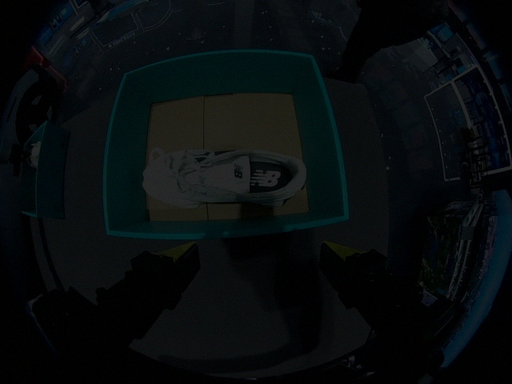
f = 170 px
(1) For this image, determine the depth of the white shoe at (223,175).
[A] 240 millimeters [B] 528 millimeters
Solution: A
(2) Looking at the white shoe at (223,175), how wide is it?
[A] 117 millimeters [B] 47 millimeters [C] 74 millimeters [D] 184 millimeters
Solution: C
